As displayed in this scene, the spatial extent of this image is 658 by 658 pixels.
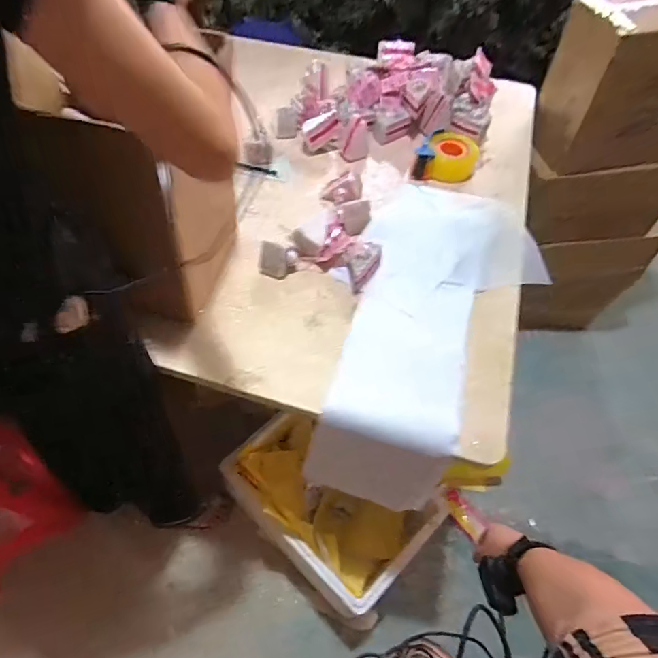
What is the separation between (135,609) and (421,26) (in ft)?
8.828

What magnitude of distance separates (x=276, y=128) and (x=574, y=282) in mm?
1254

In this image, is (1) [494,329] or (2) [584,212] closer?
(1) [494,329]

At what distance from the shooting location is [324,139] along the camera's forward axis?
1.130m

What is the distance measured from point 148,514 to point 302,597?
517mm

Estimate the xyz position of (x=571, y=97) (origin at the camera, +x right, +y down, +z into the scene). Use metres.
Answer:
(0.580, -0.550, 1.290)

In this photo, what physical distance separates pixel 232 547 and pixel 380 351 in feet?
2.666

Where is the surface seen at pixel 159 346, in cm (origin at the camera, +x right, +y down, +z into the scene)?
(-30.3, 3.4, 74.4)

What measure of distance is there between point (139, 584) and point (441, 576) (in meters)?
0.893

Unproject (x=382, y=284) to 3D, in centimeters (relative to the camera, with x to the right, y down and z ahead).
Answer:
(9.6, -7.8, 91.1)

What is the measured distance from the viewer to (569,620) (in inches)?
14.02

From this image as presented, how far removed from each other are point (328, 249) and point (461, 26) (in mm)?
1857

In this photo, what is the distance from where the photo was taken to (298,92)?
3.968 feet

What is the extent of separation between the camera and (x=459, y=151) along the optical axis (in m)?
1.180

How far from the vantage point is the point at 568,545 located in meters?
1.390

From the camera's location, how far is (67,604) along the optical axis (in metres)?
1.036

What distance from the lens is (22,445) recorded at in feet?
3.396

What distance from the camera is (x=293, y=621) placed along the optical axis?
1125 mm

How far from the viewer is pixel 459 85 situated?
49.40 inches

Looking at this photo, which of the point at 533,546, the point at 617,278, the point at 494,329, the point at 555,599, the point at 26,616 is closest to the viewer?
the point at 555,599

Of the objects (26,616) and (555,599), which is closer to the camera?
(555,599)

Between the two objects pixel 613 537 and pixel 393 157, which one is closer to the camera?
pixel 393 157

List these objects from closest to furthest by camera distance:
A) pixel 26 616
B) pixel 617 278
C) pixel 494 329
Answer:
1. pixel 494 329
2. pixel 26 616
3. pixel 617 278
